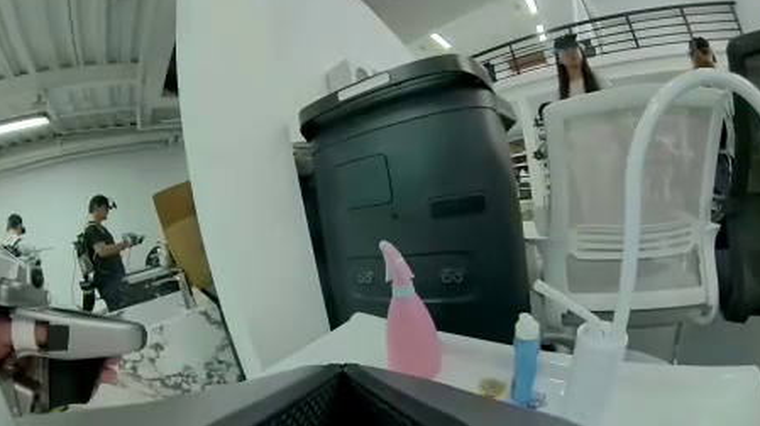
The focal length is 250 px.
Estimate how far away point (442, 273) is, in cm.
57.5
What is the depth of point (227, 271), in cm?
58.9
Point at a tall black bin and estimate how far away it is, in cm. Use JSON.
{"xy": [412, 164], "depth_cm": 55.8}
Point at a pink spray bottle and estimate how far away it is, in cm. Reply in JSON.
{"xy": [412, 332], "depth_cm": 34.2}
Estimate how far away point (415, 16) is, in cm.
410.1
